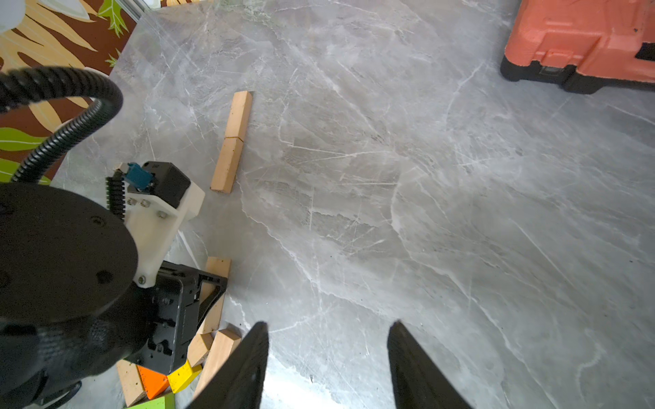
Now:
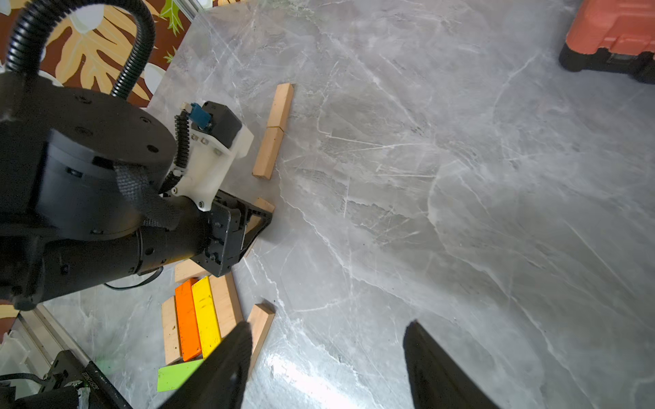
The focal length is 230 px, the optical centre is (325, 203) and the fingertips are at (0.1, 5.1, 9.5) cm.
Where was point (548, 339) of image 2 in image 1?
[505, 335]
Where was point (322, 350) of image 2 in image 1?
[293, 372]
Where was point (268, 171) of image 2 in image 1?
[228, 185]
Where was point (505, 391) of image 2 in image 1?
[471, 391]
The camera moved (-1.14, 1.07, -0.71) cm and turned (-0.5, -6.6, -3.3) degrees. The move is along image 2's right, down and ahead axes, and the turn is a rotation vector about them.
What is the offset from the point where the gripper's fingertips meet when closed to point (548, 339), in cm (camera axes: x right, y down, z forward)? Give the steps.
Same point in image 1: (505, 335)
Lens distortion: small
Without the rotation = (505, 335) rotated by (0.5, 6.6, 3.3) degrees = (542, 358)
Shift in y = 358 - 339 = 19 px
Pixels from centre = 358 - 203 = 155 px
Depth = (focal length * move down - pixels from centre * move ahead) / shift = (230 * 1.07 - 155 * (-0.71)) / 19 = (246.1 - (-110.05)) / 19 = 356.15 / 19 = 18.7 cm
Right of the camera ≈ 18.1 cm
Down from the camera ≈ 10.4 cm
Offset = (right, down, depth) - fingertips = (18.1, 10.4, 18.7) - (0.1, 5.1, 9.5) = (18.0, 5.3, 9.2) cm
Between the fingers? no
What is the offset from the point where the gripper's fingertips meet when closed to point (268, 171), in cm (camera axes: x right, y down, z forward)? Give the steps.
Same point in image 1: (228, 185)
Lens distortion: small
Without the rotation = (228, 185) rotated by (0.5, 6.6, 3.3) degrees = (259, 179)
Shift in x = 259 - 268 = -9 px, too small to triangulate
Depth by eye ≈ 33.4 cm
Right of the camera ≈ -8.2 cm
Down from the camera ≈ -4.3 cm
Offset = (right, down, depth) - fingertips = (-8.2, -4.3, 33.4) - (0.1, 5.1, 9.5) = (-8.3, -9.4, 23.9) cm
Between the fingers? no
